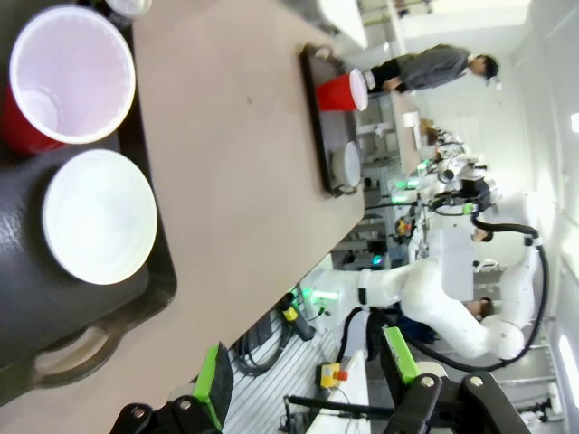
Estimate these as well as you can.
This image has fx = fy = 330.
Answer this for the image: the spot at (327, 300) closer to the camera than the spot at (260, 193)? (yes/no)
no
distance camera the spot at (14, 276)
20.9 cm
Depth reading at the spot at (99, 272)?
25.1 cm
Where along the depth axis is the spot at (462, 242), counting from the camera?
227.6 cm
